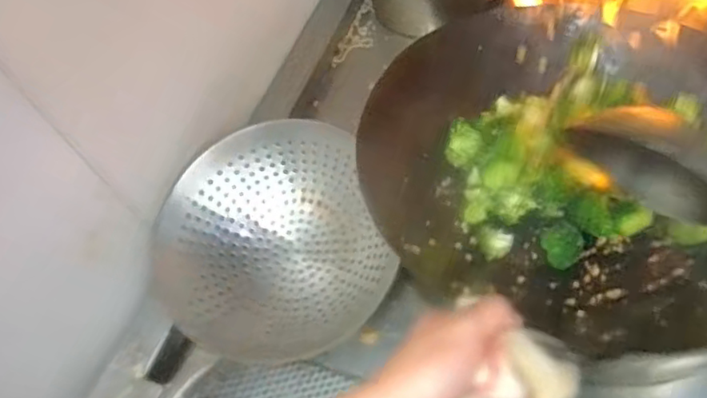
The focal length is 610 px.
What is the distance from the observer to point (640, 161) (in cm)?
46.8

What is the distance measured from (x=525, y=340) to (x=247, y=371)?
434 millimetres

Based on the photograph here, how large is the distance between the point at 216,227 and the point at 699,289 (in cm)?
57.2

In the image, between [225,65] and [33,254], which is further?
[225,65]

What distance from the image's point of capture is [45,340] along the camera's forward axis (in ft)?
2.35

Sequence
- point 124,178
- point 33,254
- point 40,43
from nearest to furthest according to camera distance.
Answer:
1. point 40,43
2. point 33,254
3. point 124,178

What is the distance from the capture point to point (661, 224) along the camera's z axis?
59.7 cm

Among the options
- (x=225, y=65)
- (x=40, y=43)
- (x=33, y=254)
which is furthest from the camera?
(x=225, y=65)

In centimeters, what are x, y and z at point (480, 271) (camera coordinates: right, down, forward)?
(12.4, 7.0, 58.8)

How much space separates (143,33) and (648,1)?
56.9cm

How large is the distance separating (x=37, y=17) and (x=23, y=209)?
0.606 ft

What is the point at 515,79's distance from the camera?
0.73m

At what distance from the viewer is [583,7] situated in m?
0.70

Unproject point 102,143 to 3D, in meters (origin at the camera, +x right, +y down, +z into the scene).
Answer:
(-0.268, -0.062, 0.708)

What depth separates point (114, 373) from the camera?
29.43 inches

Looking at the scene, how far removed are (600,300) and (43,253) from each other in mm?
560

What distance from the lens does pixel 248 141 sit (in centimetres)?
82.1

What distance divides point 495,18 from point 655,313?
39.9 centimetres

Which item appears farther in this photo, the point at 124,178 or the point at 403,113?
the point at 124,178

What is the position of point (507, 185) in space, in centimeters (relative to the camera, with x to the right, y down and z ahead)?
(16.5, -1.4, 63.7)

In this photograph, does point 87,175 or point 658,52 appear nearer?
point 658,52

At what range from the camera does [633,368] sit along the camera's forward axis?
0.65 metres

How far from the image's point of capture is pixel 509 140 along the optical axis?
0.65 metres
